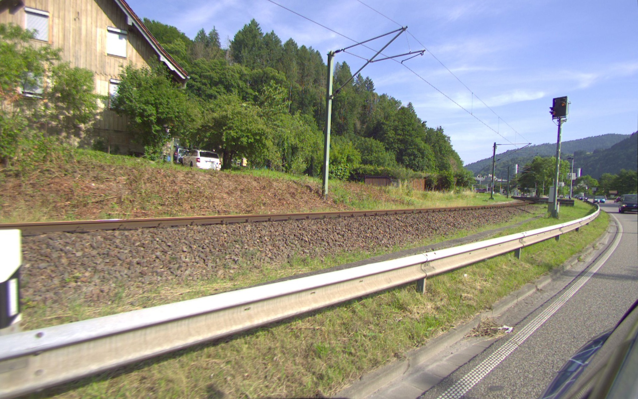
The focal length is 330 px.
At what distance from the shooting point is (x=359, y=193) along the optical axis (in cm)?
1996

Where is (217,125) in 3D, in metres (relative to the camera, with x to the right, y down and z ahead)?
(-6.27, -4.33, 21.17)

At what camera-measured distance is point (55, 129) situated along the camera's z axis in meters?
16.1

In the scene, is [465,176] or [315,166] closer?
[315,166]

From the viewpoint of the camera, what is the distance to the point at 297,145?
27490 mm

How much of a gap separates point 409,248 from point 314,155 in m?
21.4

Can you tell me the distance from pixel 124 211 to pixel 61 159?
11.5 ft

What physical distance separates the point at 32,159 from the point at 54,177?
0.94 metres

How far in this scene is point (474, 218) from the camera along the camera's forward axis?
45.4 feet

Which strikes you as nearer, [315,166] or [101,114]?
[101,114]

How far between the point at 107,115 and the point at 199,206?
987cm

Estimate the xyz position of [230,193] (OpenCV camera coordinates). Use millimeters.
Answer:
(-3426, -104, 13328)

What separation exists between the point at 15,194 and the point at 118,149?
28.7ft

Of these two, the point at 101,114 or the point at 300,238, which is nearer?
the point at 300,238

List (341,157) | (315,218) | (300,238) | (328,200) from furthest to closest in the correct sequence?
(341,157) → (328,200) → (315,218) → (300,238)

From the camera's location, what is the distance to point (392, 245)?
8.02m

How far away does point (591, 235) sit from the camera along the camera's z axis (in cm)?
1176

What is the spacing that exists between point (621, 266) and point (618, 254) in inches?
85.3

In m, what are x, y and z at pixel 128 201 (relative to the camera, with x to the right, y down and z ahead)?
(-5.99, 0.18, 10.59)

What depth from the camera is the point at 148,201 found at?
426 inches

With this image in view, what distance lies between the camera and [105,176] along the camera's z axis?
11217 mm

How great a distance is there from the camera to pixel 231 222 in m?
7.24

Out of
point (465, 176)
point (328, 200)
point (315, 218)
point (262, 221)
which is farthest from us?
point (465, 176)
